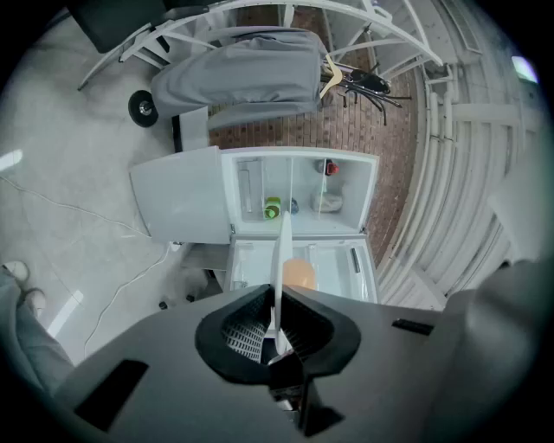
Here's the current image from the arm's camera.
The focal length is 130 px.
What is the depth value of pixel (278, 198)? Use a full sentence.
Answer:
Relative to the camera, pixel (278, 198) sits at a depth of 1008 mm.
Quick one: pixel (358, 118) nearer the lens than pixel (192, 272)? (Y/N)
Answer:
Y.
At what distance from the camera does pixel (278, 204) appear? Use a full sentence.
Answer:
The distance from the camera to pixel (278, 204) comes out to 861 mm.
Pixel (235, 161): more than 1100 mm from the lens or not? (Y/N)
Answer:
N.
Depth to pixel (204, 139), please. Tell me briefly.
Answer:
Measured from the camera, pixel (204, 139) is 910 mm away.
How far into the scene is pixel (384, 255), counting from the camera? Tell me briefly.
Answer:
In camera coordinates, pixel (384, 255) has a depth of 1616 mm.
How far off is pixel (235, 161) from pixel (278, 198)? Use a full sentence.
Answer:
Measured in 3D, the distance from pixel (278, 198) to pixel (235, 161) is 454 mm.
